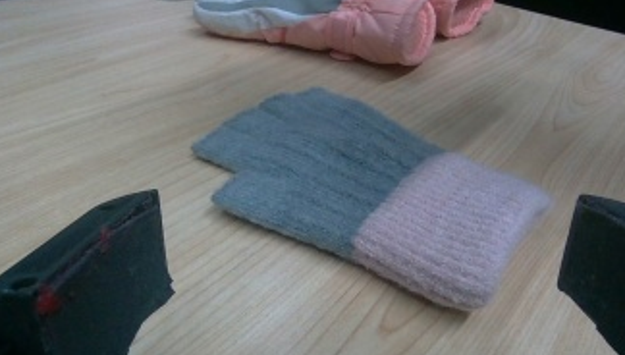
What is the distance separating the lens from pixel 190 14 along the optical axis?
398 mm

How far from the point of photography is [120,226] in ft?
0.252

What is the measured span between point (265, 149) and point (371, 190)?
6.0 cm

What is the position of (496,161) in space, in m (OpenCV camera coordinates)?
(0.099, -0.009, 0.223)

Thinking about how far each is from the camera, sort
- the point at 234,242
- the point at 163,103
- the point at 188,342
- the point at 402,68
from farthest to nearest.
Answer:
the point at 402,68 → the point at 163,103 → the point at 234,242 → the point at 188,342

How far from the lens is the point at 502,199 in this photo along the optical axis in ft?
0.533

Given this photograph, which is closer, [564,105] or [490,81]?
[564,105]

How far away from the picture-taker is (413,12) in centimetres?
28.8

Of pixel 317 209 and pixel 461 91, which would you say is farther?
pixel 461 91

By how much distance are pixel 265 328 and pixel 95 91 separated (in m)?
0.209

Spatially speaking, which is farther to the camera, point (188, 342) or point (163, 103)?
point (163, 103)

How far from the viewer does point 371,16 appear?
0.296 m

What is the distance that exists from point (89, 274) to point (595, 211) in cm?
9.3

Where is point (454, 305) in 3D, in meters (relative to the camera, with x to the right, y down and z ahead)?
(0.049, 0.044, 0.140)

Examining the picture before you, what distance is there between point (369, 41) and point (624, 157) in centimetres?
17.2

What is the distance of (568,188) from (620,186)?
2.9cm

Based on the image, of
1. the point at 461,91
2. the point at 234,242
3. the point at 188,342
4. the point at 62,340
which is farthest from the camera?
the point at 461,91

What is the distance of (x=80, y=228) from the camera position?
75 millimetres

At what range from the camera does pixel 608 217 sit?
77mm

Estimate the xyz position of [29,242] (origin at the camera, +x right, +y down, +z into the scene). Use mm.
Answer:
(-112, 26, 167)

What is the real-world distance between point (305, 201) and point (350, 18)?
17.8 centimetres

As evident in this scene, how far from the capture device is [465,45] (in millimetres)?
361

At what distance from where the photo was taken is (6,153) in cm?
21.5
